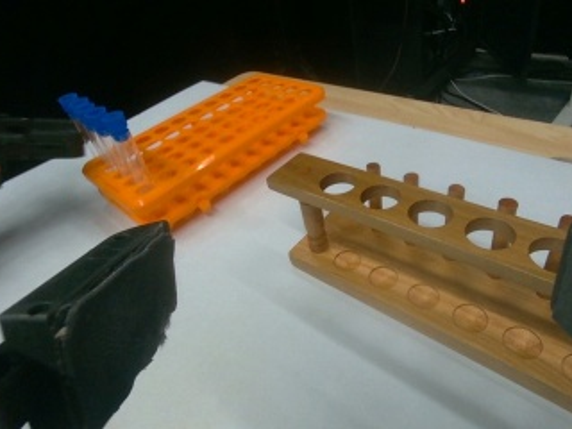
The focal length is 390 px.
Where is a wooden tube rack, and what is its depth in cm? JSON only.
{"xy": [442, 238], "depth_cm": 18.5}
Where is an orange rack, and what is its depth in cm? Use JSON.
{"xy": [206, 147], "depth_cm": 37.3}
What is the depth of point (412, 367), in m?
0.23
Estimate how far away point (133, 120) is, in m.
0.57
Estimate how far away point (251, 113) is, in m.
0.42
